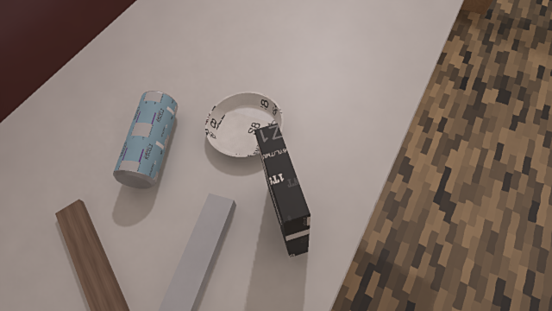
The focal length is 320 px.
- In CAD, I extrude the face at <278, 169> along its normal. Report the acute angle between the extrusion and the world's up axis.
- 0°.
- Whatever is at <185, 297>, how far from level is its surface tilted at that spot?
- 0°.
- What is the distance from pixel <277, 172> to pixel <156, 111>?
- 9.6 in.
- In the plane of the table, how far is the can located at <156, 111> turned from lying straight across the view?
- 85°.
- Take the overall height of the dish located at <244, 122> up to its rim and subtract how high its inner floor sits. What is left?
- 0.7 in.
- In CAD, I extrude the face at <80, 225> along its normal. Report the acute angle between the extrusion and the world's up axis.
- 0°.
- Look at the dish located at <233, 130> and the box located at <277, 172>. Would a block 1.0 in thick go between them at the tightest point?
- Yes.
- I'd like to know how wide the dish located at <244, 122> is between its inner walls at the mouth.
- 4.2 in.
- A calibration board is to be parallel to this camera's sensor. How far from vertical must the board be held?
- 61°.
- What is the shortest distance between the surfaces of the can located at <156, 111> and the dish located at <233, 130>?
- 1.9 in.
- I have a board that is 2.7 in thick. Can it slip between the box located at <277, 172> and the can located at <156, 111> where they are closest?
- Yes.
